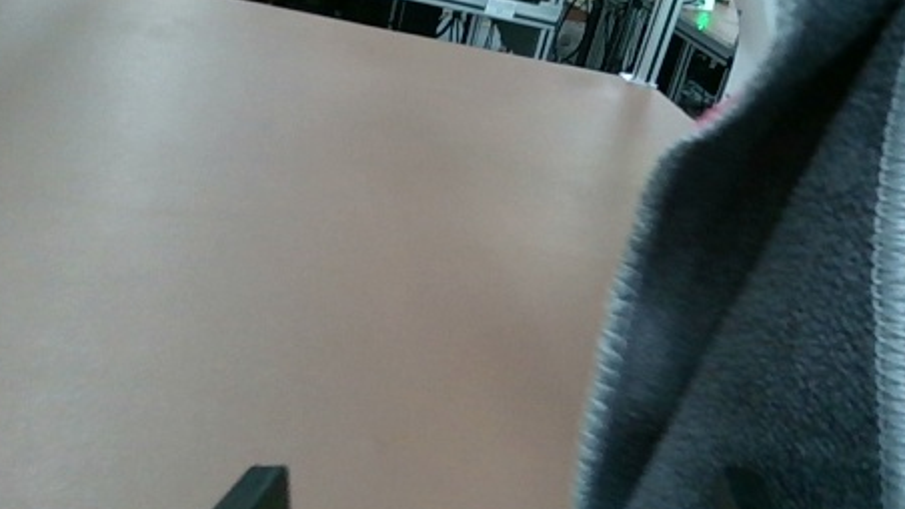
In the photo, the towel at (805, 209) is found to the right of the gripper.
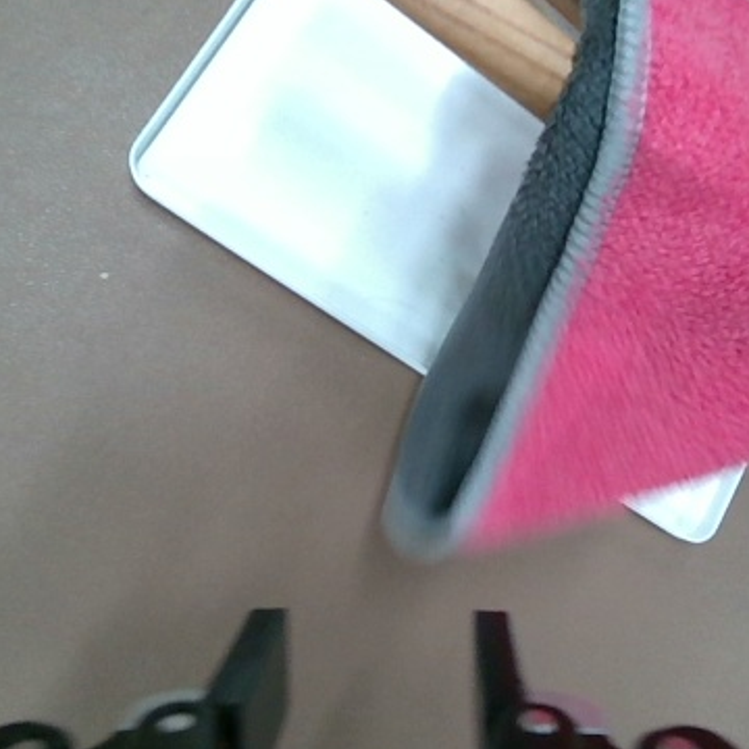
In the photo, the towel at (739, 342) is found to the right of the gripper.
